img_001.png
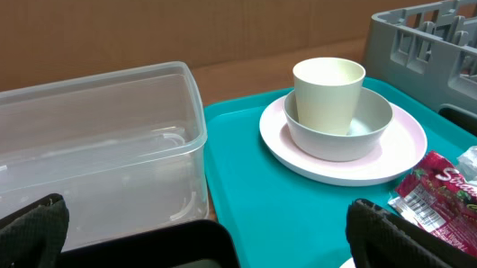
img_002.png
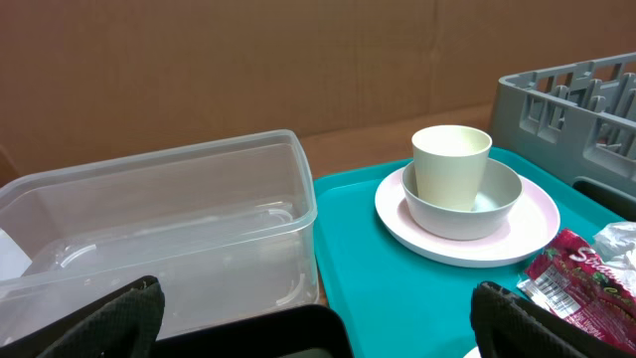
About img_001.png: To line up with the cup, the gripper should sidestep right.
